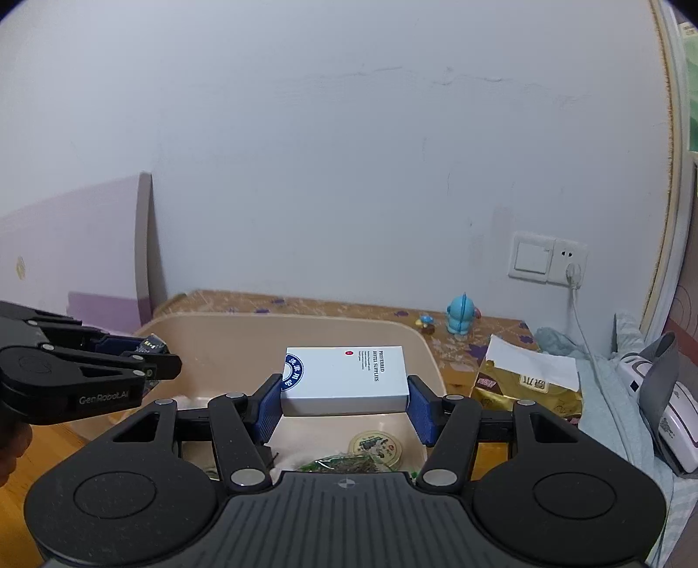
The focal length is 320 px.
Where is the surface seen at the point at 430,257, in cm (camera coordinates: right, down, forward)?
(15.4, -9.3, 58.9)

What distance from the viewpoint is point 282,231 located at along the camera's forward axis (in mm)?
622

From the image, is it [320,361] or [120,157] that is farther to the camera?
[120,157]

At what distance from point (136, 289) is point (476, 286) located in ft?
2.401

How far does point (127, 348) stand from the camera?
0.197 meters

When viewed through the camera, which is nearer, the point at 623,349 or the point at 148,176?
the point at 623,349

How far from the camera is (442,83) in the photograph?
45.3 centimetres

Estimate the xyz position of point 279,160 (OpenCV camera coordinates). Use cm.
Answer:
(-13.0, -27.8, 56.4)

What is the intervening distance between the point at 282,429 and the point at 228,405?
0.268 metres

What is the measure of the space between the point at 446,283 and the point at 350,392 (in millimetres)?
516

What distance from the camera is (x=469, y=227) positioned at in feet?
1.811

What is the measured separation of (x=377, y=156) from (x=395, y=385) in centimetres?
50.1

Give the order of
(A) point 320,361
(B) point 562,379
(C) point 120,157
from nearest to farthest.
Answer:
(A) point 320,361
(B) point 562,379
(C) point 120,157

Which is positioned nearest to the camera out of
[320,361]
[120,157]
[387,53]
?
[320,361]

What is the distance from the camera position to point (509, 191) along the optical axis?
0.509m

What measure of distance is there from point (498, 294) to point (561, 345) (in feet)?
0.600

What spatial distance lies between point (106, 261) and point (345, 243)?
588mm

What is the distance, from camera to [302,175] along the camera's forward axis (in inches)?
22.39

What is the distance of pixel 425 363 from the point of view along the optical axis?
28.2 cm

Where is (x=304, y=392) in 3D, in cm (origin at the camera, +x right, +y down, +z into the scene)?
(-1.8, 3.4, 12.8)

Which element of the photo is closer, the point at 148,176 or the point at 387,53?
the point at 387,53

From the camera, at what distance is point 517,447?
0.066m

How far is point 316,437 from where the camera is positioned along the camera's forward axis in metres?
0.326
